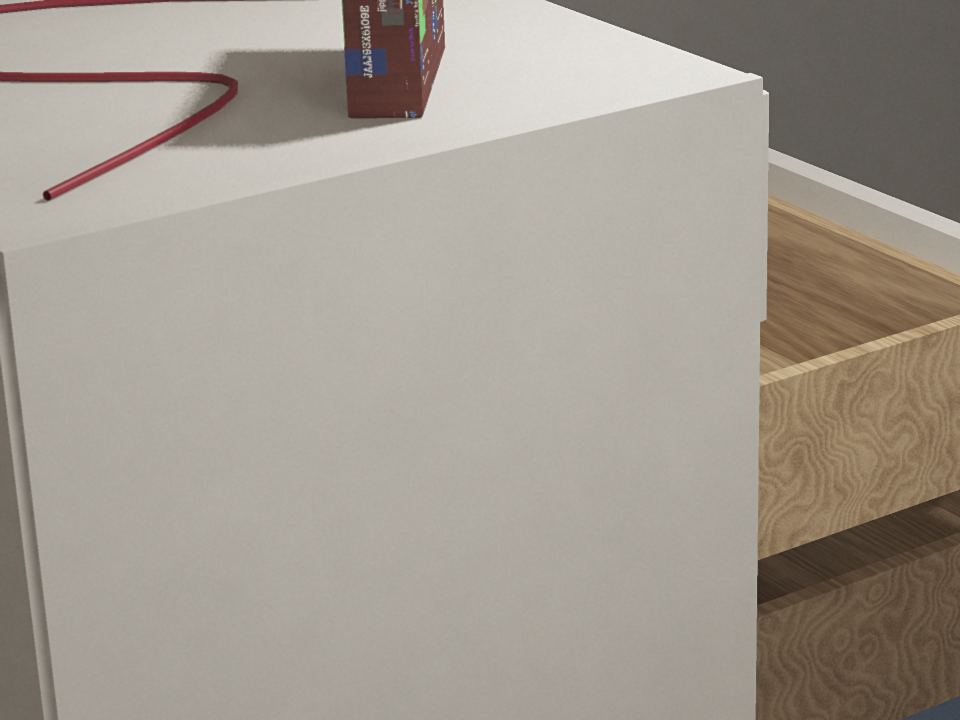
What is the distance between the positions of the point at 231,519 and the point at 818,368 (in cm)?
26.0

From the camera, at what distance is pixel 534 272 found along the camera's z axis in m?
0.846

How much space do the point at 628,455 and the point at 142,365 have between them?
0.204 meters

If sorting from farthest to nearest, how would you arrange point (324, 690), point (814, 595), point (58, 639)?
point (814, 595) > point (324, 690) > point (58, 639)

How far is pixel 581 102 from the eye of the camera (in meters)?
0.855

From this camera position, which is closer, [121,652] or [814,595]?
[121,652]

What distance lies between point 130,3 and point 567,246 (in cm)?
25.0

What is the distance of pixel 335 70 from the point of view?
0.902 metres

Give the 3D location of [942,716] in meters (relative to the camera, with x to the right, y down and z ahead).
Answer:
(0.270, 0.208, 1.437)

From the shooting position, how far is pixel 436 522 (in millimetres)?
858

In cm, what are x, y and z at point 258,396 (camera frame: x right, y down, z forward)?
(-7.2, 1.2, 80.1)

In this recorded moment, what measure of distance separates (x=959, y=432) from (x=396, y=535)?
276 mm

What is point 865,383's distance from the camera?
38.15 inches

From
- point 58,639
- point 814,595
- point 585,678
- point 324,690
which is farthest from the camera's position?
point 814,595

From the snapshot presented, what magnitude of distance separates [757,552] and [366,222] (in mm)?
237

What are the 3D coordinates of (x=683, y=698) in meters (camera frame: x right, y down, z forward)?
(0.079, 0.131, 0.952)

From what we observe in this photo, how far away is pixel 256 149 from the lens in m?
0.820

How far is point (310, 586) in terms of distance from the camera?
83.7 cm

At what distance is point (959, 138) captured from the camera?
2.049 m

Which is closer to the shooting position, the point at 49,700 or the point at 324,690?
the point at 49,700

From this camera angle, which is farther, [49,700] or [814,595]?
[814,595]

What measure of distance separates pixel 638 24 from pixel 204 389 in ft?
3.343

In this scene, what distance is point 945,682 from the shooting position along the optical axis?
105.3 centimetres
